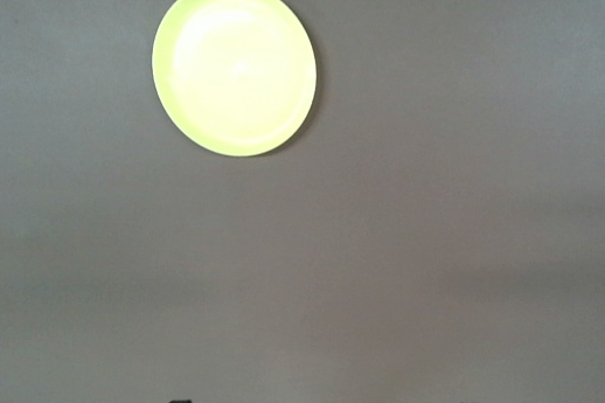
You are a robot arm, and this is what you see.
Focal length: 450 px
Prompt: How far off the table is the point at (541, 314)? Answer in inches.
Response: approximately 0.0 inches

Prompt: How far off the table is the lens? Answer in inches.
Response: approximately 22.2 inches

